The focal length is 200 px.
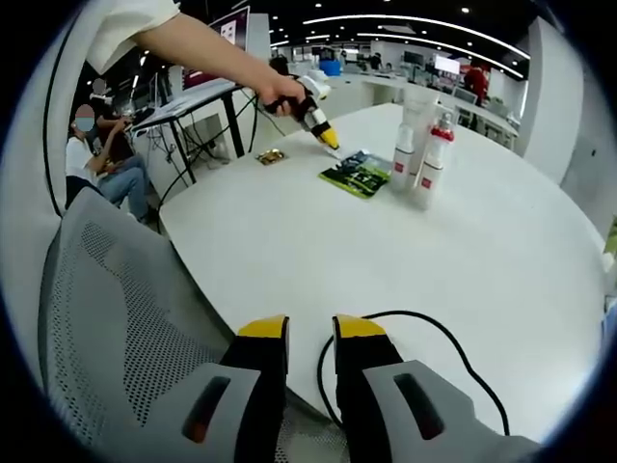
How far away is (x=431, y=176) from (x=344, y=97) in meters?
2.660

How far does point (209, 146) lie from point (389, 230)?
2.190 metres

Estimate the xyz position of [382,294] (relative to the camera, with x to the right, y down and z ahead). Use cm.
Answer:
(7.8, 7.3, 20.5)

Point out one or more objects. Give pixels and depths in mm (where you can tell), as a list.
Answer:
- black cable (400, 313)
- table (481, 251): 227 mm
- small gold packet (271, 155): 449 mm
- green packet (359, 174): 366 mm
- grey mesh chair (107, 289)
- red cap (442, 133): 223 mm

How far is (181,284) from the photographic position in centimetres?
22.8

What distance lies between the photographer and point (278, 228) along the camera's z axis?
285 millimetres

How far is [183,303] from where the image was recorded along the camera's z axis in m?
0.203

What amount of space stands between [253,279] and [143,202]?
58.08 inches

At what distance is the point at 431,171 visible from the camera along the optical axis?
9.68 inches

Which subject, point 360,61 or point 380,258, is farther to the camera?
point 360,61

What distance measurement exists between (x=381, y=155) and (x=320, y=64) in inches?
113.79

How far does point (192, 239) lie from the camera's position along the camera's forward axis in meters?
0.278

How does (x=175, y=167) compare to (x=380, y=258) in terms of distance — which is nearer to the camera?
(x=380, y=258)

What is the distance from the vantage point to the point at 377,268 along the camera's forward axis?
0.228 m

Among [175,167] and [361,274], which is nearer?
[361,274]

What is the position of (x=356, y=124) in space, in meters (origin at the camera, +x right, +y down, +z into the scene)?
(0.147, -0.332, 0.587)

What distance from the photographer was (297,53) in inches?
136.41

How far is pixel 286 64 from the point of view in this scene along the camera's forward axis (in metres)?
2.583
